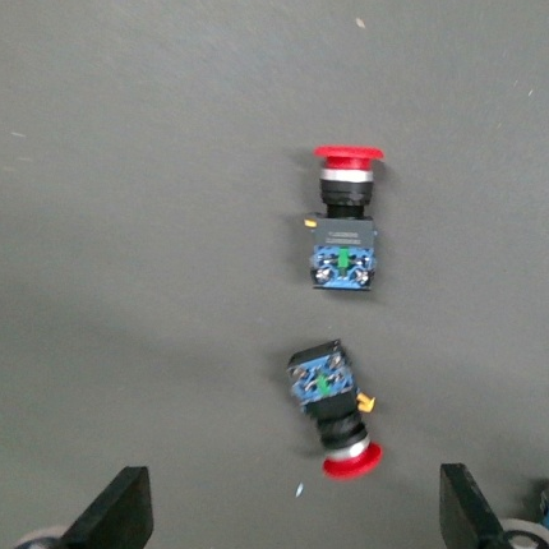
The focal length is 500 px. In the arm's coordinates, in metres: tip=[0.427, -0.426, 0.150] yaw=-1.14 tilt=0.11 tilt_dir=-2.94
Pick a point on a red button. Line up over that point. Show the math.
Red button: at (336, 411)
Spot straight below the gripper: (316, 374)
Offset right in the image ≈ 0.011 m
Offset up in the image ≈ -0.024 m
Image right, in the arm's axes = (cos(yaw), sin(yaw)) = (cos(-1.14), sin(-1.14)) = (0.418, -0.909)
Image up, in the arm's axes = (-sin(yaw), cos(yaw)) = (0.909, 0.418)
Move = offset right × image right + offset up × image up = 0.011 × (0.418, -0.909) + (-0.024) × (0.909, 0.418) = (-0.017, -0.020) m
Goal = tip + move = (0.427, -0.426) + (-0.017, -0.020) = (0.410, -0.446) m
Length of the move = √((-0.017)² + (-0.020)²) = 0.026 m
Lined up to begin with (within 0.02 m)? 0.026 ≥ 0.02, so no
